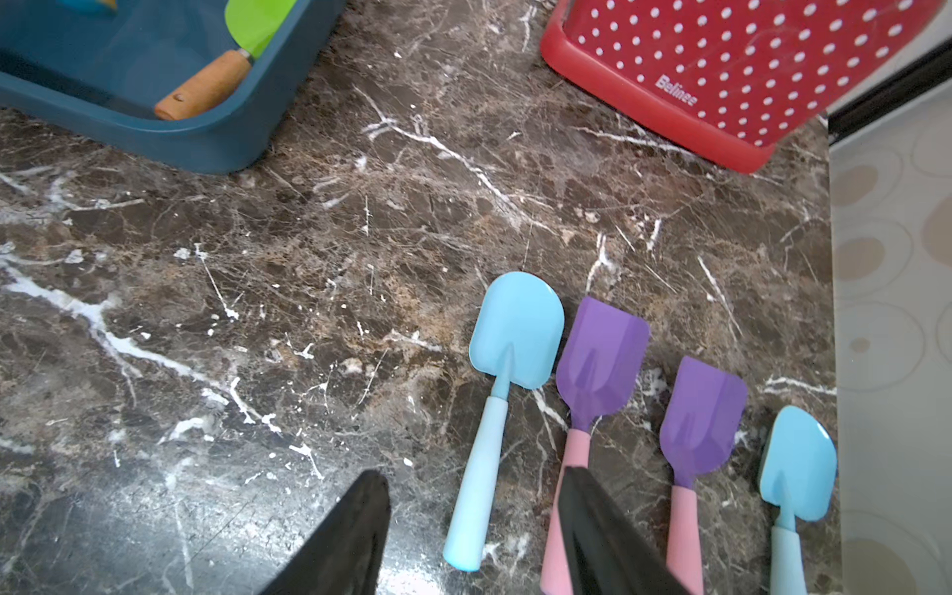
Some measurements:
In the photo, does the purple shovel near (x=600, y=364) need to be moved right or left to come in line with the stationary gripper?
left
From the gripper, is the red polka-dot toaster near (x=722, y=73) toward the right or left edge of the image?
right
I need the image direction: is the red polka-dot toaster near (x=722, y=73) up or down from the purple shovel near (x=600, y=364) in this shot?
up
